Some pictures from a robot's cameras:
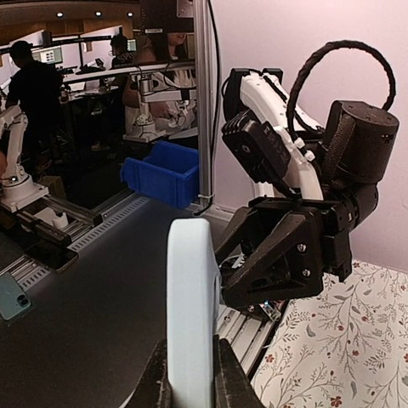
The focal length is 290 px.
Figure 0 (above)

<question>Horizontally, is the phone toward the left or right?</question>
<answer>Left</answer>
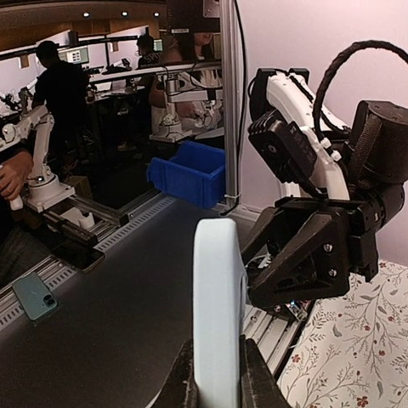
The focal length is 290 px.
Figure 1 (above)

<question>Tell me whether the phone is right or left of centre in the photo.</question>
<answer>Left</answer>
